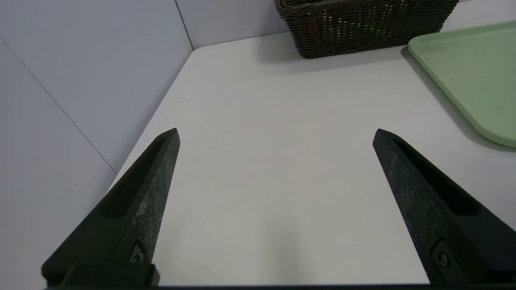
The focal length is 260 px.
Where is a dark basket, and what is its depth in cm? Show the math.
Location: (362, 27)
Opposite edges: (289, 29), (440, 29)
Apparent size = 440 − 289 = 151 px
Physical size ≈ 24.9 cm
Depth = focal length × physical size / apparent size = 260 × 24.9 / 151 = 42.9 cm
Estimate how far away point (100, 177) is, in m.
0.34
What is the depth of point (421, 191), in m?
0.09
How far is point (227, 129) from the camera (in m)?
0.37
